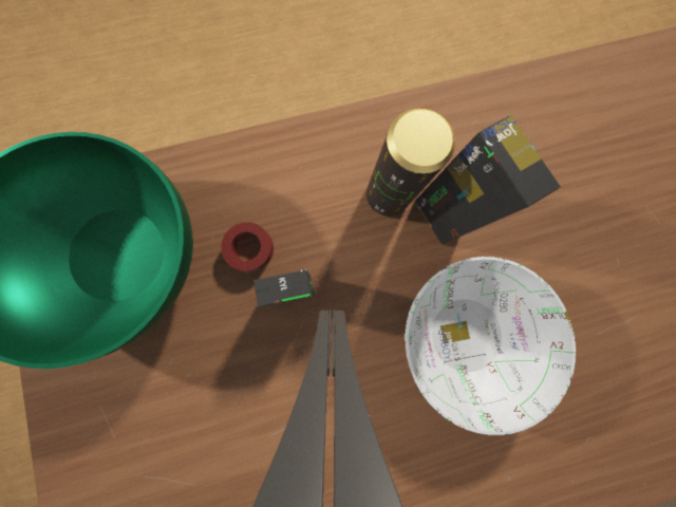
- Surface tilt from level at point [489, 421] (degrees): 65
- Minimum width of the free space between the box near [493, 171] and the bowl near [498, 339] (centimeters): 2
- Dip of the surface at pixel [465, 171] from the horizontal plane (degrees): 90
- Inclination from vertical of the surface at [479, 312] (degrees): 90
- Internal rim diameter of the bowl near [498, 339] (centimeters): 16
